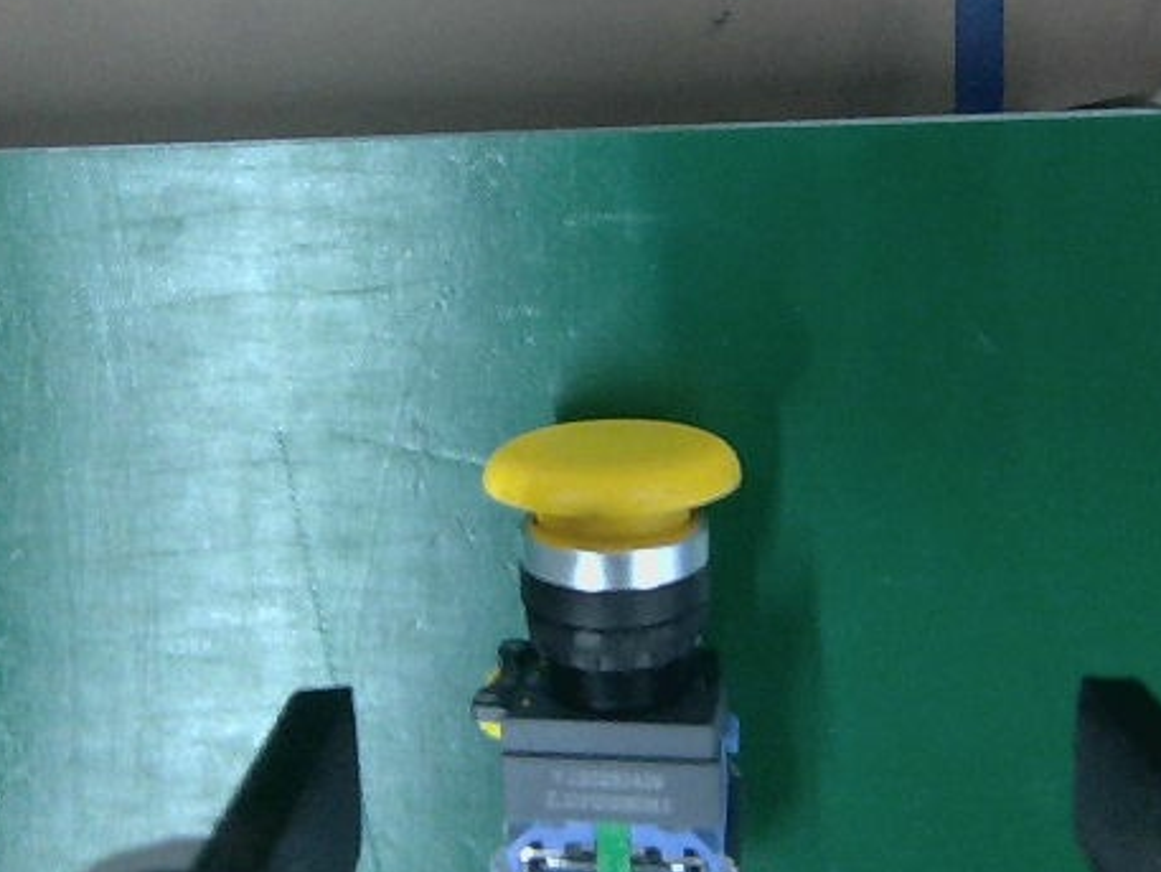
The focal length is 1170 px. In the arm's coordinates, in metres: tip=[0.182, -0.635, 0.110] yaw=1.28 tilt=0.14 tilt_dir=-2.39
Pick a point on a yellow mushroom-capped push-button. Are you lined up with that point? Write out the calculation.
Yellow mushroom-capped push-button: at (603, 486)
Going straight down, the gripper lands at: (720, 654)
Offset right in the image ≈ -0.017 m
Offset up in the image ≈ 0.028 m
Image right, in the arm's axes = (cos(yaw), sin(yaw)) = (cos(1.28), sin(1.28)) = (0.287, 0.958)
Image up, in the arm's axes = (-sin(yaw), cos(yaw)) = (-0.958, 0.287)
Move = offset right * image right + offset up * image up = -0.017 * (0.287, 0.958) + 0.028 * (-0.958, 0.287) = (-0.032, -0.008) m
Target = tip + move = (0.182, -0.635) + (-0.032, -0.008) = (0.150, -0.643) m
Length of the move = sqrt((-0.032)^2 + (-0.008)^2) = 0.033 m
Lined up (within 0.02 m)? 0.033 >= 0.02, so no
